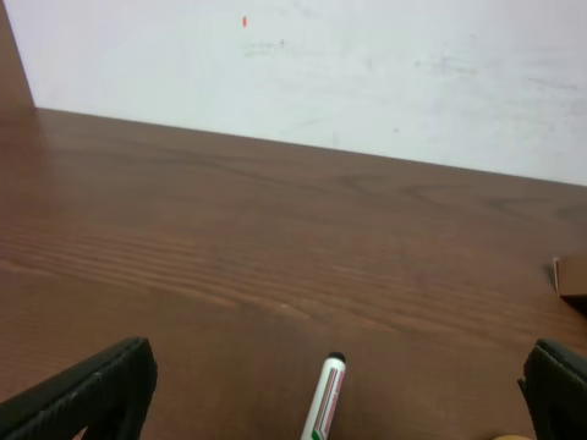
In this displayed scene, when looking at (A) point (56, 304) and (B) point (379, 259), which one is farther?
(B) point (379, 259)

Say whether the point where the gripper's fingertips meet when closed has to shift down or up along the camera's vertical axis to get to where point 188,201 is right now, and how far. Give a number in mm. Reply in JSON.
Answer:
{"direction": "up", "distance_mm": 56}

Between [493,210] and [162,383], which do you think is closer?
[162,383]

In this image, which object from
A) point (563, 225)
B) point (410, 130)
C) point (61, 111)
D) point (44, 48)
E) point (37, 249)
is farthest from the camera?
point (61, 111)

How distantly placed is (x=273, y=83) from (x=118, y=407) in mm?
558

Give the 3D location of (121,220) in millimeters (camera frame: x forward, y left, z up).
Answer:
(438, 179, -1)

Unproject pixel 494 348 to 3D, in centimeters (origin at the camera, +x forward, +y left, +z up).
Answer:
(30.4, -16.2, -10.4)

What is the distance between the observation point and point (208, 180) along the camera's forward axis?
520 mm

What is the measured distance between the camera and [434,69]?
52.5cm

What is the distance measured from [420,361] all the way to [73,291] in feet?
0.937

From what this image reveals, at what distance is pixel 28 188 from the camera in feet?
1.584

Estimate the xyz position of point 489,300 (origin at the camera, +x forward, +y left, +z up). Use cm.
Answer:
(35.0, -18.2, -7.4)

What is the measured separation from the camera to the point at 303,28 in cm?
54.0

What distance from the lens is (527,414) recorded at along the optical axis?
0.256 metres

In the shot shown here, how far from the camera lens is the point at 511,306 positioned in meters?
0.344

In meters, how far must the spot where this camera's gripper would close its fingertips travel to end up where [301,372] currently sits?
0.203

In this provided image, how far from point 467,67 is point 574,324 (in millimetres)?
353

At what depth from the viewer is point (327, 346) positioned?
0.304m

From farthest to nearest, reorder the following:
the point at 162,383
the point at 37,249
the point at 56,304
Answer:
1. the point at 37,249
2. the point at 56,304
3. the point at 162,383

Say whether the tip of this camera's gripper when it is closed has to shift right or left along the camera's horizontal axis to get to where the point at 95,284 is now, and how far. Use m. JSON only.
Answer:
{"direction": "left", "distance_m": 0.175}

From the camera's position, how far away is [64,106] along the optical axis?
695mm

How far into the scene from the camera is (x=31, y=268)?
0.370 metres

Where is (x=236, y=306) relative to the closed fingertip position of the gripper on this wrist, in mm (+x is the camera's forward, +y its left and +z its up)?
(242, 55, -38)

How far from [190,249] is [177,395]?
15.9cm

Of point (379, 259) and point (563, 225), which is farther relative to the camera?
point (563, 225)

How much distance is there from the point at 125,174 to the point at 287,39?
0.281 metres

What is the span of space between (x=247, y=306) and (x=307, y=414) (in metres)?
0.108
